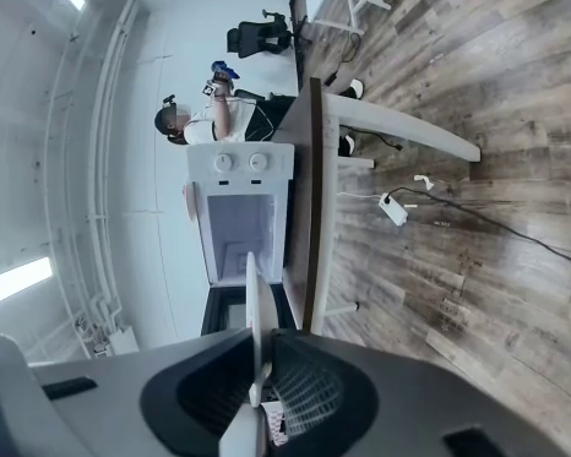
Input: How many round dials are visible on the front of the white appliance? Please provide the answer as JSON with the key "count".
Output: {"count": 2}
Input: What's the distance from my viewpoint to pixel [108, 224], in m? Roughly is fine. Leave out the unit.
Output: 1.8
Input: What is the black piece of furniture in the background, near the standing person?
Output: An office chair
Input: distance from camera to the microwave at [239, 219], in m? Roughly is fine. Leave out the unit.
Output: 0.7
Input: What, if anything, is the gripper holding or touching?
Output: The gripper is holding a thin white object that is seen edge-on.
